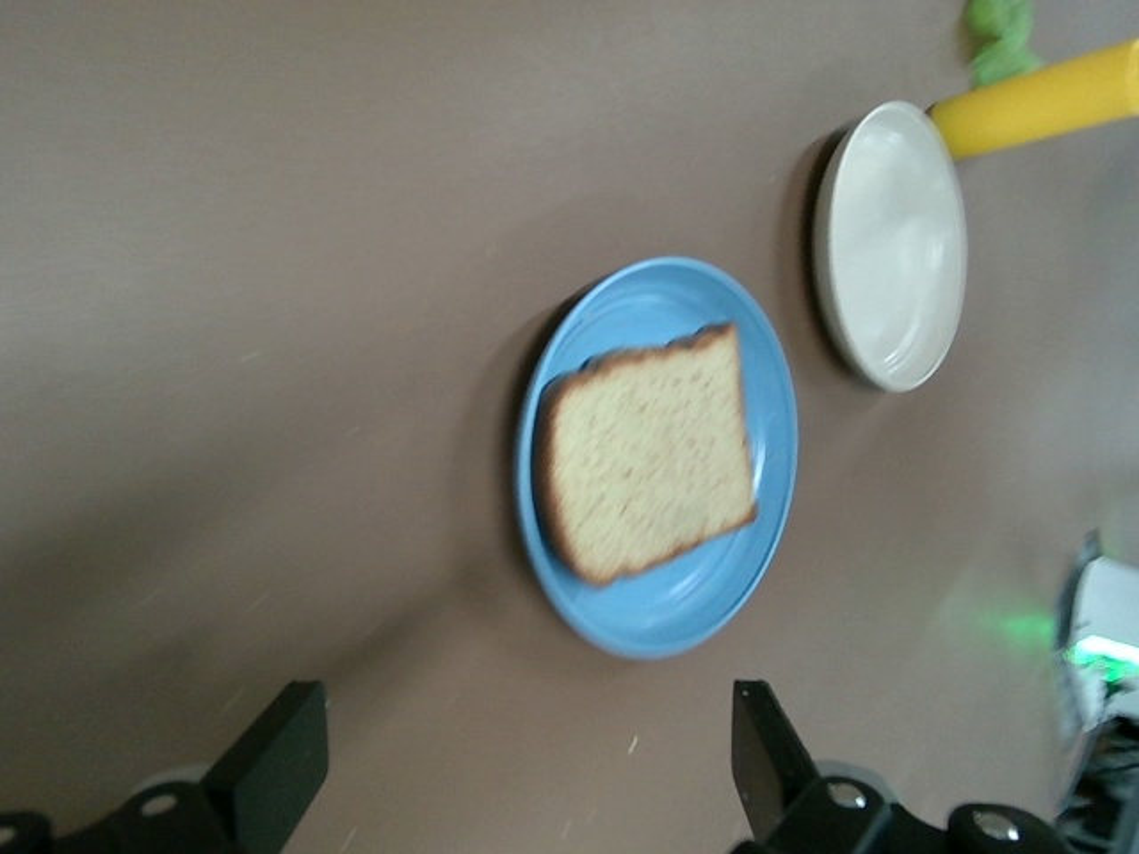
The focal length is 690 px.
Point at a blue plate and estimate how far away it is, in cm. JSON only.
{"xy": [654, 614], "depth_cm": 35.5}
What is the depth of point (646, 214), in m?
0.355
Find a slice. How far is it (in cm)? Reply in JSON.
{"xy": [643, 467], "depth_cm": 32.9}
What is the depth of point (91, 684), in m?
0.215
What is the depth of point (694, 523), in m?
0.357
